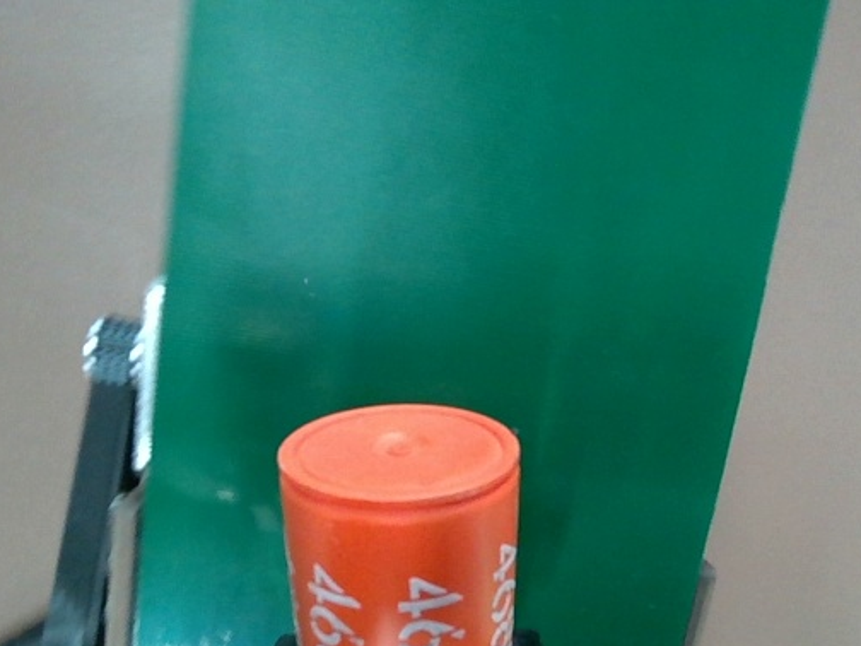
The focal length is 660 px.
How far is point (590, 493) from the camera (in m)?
0.175
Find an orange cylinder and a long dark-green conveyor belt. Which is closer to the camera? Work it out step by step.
Orange cylinder: at (398, 491), depth ≈ 11.6 cm
Long dark-green conveyor belt: at (501, 209), depth ≈ 15.9 cm
Comparison: 11.6 < 15.9
Answer: orange cylinder
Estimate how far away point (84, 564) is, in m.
0.180
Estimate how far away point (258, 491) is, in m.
0.167
